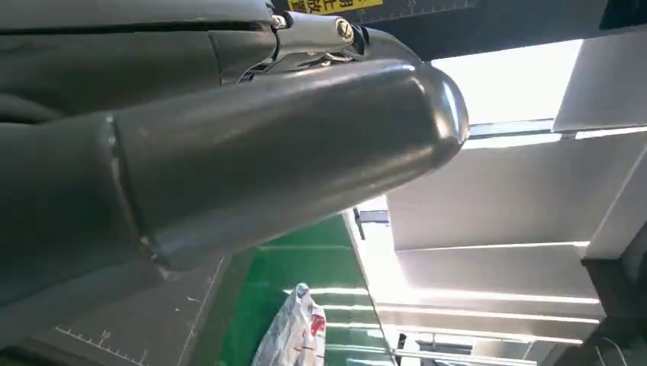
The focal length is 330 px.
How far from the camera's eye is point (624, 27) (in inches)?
10.96

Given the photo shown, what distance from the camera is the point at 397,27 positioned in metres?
0.324

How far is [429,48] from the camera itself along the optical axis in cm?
33.1

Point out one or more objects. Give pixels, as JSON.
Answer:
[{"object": "parcel", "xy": [294, 335]}, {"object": "conveyor", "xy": [305, 260]}]

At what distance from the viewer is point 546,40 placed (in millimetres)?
301
